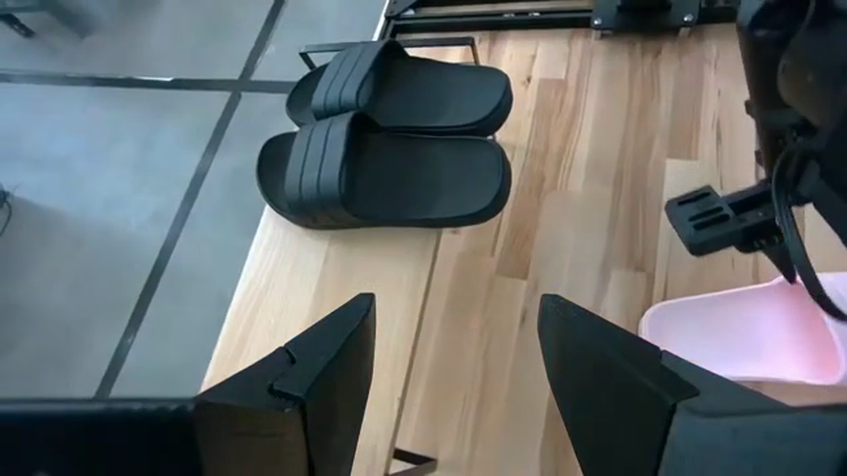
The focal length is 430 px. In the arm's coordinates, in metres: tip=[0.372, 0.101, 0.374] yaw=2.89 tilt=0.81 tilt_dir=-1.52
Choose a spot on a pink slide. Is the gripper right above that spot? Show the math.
Pink slide: at (755, 332)
Going straight down, the gripper lands at: (548, 403)
Gap right in the image ~ 0.202 m
Gap up in the image ~ 0.059 m
Image right, in the arm's axes = (cos(yaw), sin(yaw)) = (cos(2.89), sin(2.89)) = (-0.969, 0.249)
Image up, in the arm's axes = (-sin(yaw), cos(yaw)) = (-0.249, -0.969)
Move = gap right * image right + gap up * image up = 0.202 * (-0.969, 0.249) + 0.059 * (-0.249, -0.969) = (-0.210, -0.007) m
New position = tip + move = (0.372, 0.101) + (-0.210, -0.007) = (0.162, 0.094) m
Distance to move = sqrt((-0.210)**2 + (-0.007)**2) = 0.210 m
Lined up (within 0.02 m)? 0.210 >= 0.02, so no
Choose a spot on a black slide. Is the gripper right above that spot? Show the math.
Black slide: at (348, 176)
Going straight down, the gripper lands at: (548, 403)
Gap right in the image ~ -0.136 m
Gap up in the image ~ 0.176 m
Image right, in the arm's axes = (cos(yaw), sin(yaw)) = (cos(2.89), sin(2.89)) = (-0.969, 0.249)
Image up, in the arm's axes = (-sin(yaw), cos(yaw)) = (-0.249, -0.969)
Move = gap right * image right + gap up * image up = -0.136 * (-0.969, 0.249) + 0.176 * (-0.249, -0.969) = (0.088, -0.204) m
New position = tip + move = (0.372, 0.101) + (0.088, -0.204) = (0.460, -0.103) m
Distance to move = sqrt(0.088**2 + (-0.204)**2) = 0.222 m
Lined up (within 0.02 m)? 0.222 >= 0.02, so no
